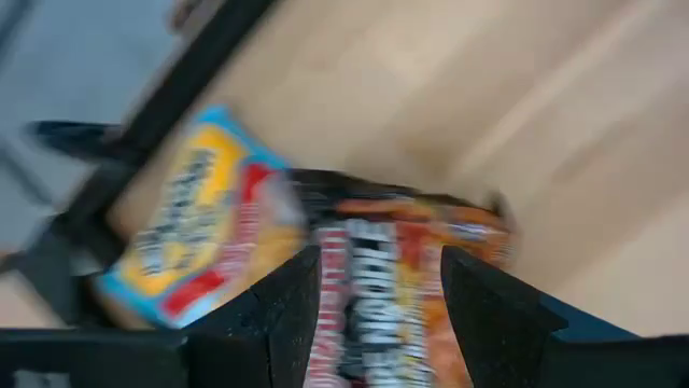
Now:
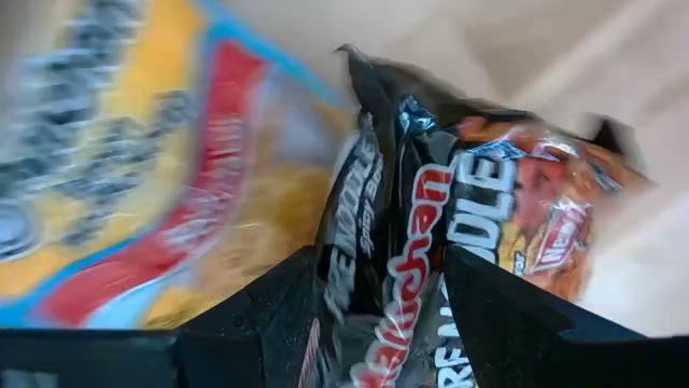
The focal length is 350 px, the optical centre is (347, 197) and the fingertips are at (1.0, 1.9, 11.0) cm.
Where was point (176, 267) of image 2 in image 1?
[224, 283]
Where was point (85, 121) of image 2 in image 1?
[190, 205]
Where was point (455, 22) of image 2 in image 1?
[391, 136]
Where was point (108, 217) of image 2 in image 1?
[194, 255]
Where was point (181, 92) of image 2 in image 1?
[230, 190]
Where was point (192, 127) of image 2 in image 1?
[234, 207]
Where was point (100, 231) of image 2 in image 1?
[190, 263]
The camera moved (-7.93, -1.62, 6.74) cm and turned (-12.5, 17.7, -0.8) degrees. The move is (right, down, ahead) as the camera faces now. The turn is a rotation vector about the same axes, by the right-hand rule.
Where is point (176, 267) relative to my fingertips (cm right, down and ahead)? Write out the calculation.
Same point in image 1: (224, 283)
Lens distortion: small
Without the rotation = (224, 283) rotated by (12.5, -17.7, 0.8) degrees = (88, 210)
Shift in x = 88 - 176 = -88 px
Pixels from centre = 88 - 347 = -259 px
Depth = (focal length × move right - pixels from centre × move ahead) / shift = (350 × (-7.93) - (-259) × 6.74) / (-88) = (-2775.5 - (-1745.66)) / (-88) = -1029.84 / (-88) = 11.7 cm
Right of the camera = (x - centre x) × depth / focal length = (176 - 347) × 11.7 / 350 = -5.7 cm
Down from the camera = (y - centre y) × depth / focal length = (267 - 197) × 11.7 / 350 = 2.3 cm
From the fingertips = (right, down, depth) - fingertips = (-5.7, 2.3, 11.7) - (1.0, 1.9, 11.0) = (-6.7, 0.4, 0.7) cm
Between the fingers? no
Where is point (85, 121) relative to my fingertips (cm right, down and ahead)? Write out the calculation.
Same point in image 1: (190, 205)
Lens distortion: small
Without the rotation = (190, 205) rotated by (12.5, -17.7, 0.8) degrees = (28, 116)
Shift in x = 28 - 85 = -57 px
Pixels from centre = 28 - 347 = -319 px
Depth = (focal length × move right - pixels from centre × move ahead) / shift = (350 × (-7.93) - (-319) × 6.74) / (-57) = (-2775.5 - (-2150.06)) / (-57) = -625.44 / (-57) = 11.0 cm
Right of the camera = (x - centre x) × depth / focal length = (85 - 347) × 11.0 / 350 = -8.2 cm
Down from the camera = (y - centre y) × depth / focal length = (121 - 197) × 11.0 / 350 = -2.4 cm
From the fingertips = (right, down, depth) - fingertips = (-8.2, -2.4, 11.0) - (1.0, 1.9, 11.0) = (-9.2, -4.3, 0.0) cm
Between the fingers? no
